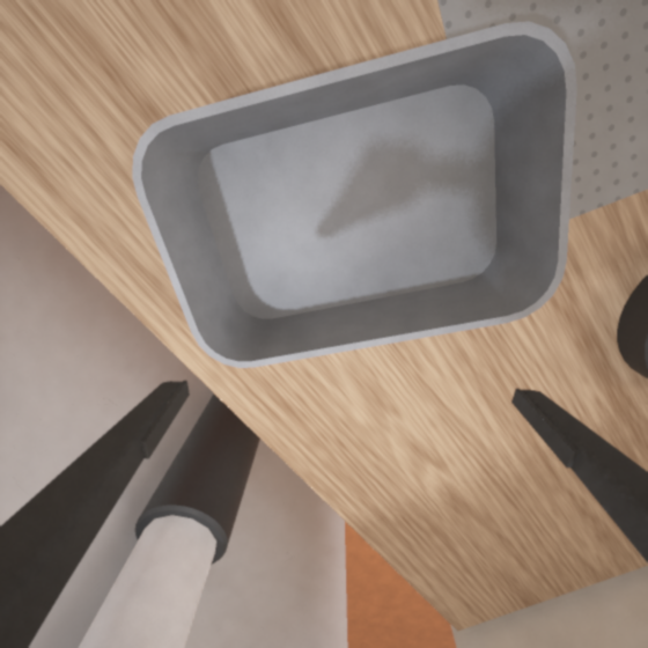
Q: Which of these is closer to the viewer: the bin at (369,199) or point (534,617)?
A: The bin at (369,199)
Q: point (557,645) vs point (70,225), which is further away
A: Point (557,645)
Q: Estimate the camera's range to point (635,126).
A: Approximately 19.2 cm
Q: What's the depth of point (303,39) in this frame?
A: Approximately 18.2 cm
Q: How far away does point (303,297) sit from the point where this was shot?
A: Approximately 23.6 cm
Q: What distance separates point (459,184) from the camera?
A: Approximately 20.4 cm
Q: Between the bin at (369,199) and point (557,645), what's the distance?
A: Approximately 48.2 cm
